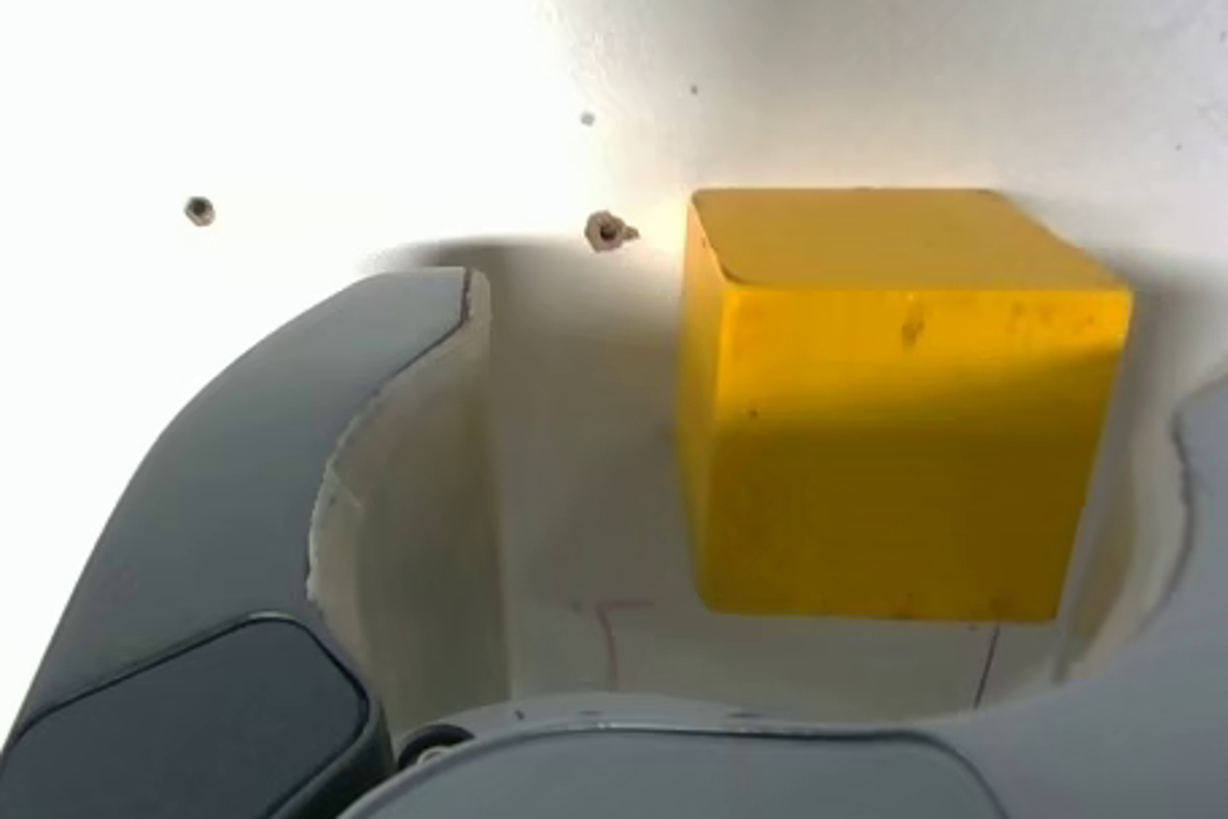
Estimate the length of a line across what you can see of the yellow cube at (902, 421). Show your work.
Actual span ≈ 5.4 cm
Endpoints: (894, 618), (912, 193)
Span in pixels = √((912 - 894)² + (618 - 193)²) = 425 px
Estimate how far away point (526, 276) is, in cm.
15.1
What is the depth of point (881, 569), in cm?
11.9
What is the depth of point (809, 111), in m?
0.138
